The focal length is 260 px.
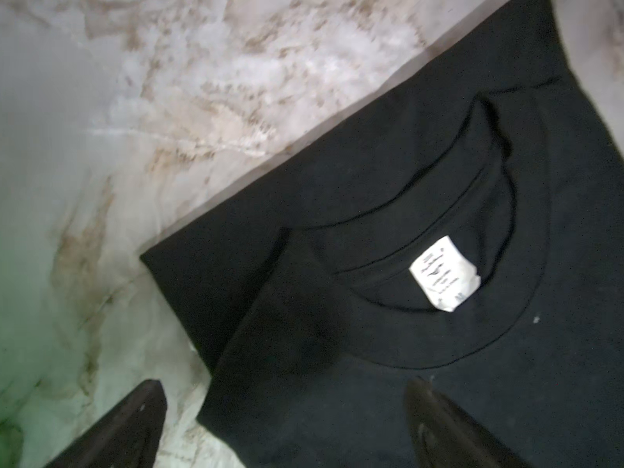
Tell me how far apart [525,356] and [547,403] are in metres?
0.03

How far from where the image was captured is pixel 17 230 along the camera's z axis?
10.6 centimetres

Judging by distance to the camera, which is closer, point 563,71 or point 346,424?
point 346,424

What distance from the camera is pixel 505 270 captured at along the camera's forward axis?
0.15 m

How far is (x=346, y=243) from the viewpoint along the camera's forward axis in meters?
0.14

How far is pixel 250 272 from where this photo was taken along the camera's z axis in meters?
0.12

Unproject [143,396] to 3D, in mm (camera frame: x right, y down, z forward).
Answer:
(-52, 47, 75)

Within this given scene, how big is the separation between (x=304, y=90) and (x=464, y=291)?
0.13 m

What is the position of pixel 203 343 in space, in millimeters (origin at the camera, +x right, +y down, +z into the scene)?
(-52, 49, 118)

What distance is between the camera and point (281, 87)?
0.14m

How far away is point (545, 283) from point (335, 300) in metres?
0.12

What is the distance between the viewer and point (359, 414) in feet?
0.42

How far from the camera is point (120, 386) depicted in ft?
0.37

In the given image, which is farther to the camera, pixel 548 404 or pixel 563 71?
pixel 563 71

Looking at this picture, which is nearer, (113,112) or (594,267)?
(113,112)

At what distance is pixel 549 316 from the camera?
0.16 metres

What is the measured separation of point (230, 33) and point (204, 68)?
0.02 meters
